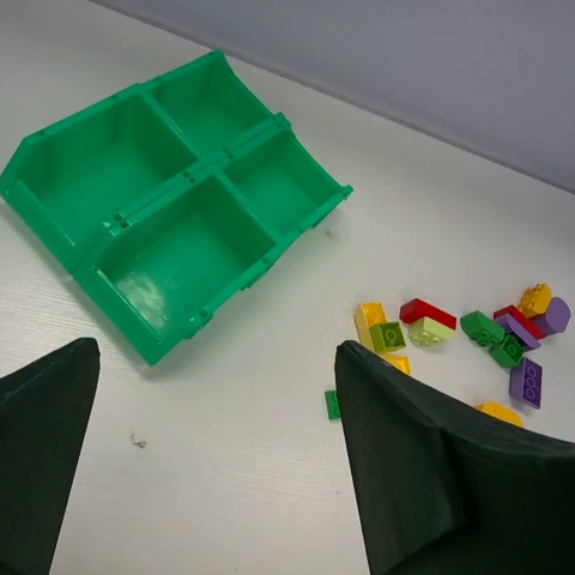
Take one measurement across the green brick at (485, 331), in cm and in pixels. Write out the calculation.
Real span ≈ 5.2 cm
Opposite edges: (465, 316), (498, 342)
Apparent span = √((498 - 465)² + (342 - 316)²) = 42 px
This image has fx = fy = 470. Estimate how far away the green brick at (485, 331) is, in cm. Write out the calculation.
Depth = focal length × real span / apparent span = 470 × 5.2 / 42 = 58.2 cm
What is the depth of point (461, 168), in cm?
77.2
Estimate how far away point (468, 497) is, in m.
0.064
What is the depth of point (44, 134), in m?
0.446
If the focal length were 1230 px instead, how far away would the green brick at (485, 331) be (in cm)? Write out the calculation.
Depth = focal length × real span / apparent span = 1230 × 5.2 / 42 = 152.3 cm
